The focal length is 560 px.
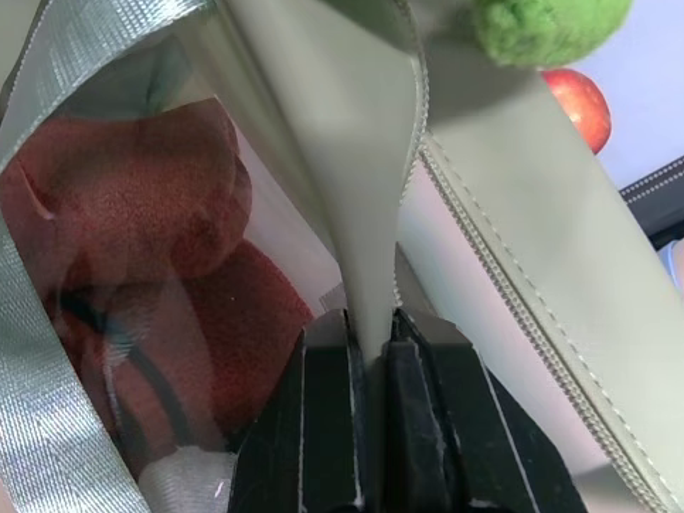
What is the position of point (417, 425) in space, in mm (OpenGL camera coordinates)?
(9, -20, -66)

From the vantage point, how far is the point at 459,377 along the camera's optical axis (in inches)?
2.78

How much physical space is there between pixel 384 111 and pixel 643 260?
0.06 m

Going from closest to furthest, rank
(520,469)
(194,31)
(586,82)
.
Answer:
(520,469), (194,31), (586,82)

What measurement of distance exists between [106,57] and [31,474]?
8.4cm

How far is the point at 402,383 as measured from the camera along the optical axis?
7.1 centimetres

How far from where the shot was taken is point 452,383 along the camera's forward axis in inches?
2.73

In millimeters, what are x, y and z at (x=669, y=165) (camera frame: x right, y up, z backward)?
(409, 114, -720)

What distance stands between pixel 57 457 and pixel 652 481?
11.8cm

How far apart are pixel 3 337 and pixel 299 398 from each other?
0.09 metres

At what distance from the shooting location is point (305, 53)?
0.08m

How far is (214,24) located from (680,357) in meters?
0.10

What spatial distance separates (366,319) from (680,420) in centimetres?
6.8

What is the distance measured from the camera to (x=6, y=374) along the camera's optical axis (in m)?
0.12

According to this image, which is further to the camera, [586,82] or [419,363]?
[586,82]

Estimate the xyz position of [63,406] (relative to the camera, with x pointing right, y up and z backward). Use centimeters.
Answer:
(-6.3, -3.4, -12.2)

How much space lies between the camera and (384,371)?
7.7cm

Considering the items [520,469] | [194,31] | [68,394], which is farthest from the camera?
[68,394]

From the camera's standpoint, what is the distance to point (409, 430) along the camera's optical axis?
0.07 meters

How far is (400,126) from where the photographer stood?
84mm

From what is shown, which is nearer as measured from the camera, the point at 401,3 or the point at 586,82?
the point at 401,3

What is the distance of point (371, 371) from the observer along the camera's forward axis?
0.08 meters

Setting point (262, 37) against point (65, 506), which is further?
point (65, 506)
